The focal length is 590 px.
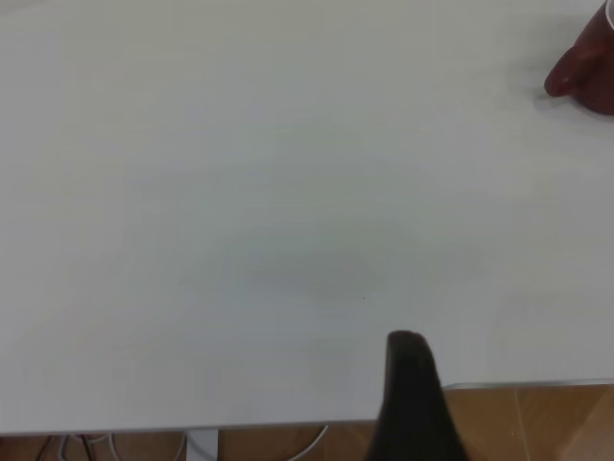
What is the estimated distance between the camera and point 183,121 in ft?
1.83

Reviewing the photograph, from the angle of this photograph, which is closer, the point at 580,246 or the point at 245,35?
the point at 580,246

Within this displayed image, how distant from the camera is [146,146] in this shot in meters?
0.55

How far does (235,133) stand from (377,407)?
0.28 metres

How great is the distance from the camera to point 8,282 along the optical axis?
0.49 m

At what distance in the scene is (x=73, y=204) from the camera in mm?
519

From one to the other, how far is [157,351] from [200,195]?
0.14 metres

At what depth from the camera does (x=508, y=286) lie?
47.7 centimetres

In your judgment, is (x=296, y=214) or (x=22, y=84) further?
(x=22, y=84)

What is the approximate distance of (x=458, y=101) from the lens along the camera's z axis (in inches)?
22.26

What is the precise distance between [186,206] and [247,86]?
0.468 feet

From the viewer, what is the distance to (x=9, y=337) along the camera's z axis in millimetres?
465

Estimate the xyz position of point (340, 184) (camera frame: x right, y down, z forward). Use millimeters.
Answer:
(24, -47, 524)

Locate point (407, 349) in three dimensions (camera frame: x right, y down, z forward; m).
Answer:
(0.018, 0.022, 0.116)

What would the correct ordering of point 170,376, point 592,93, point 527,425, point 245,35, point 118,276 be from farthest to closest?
point 527,425, point 245,35, point 592,93, point 118,276, point 170,376

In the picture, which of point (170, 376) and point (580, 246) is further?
point (580, 246)

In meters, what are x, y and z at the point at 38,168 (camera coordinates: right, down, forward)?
(-0.248, -0.062, 0.535)

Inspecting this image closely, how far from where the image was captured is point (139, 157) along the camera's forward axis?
0.54m

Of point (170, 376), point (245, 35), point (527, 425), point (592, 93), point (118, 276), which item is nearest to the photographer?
point (170, 376)

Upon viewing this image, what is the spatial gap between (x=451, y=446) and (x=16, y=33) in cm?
66.4

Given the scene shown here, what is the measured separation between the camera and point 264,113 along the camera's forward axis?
0.56 m

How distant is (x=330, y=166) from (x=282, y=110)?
0.08 meters

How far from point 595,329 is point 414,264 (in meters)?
0.15
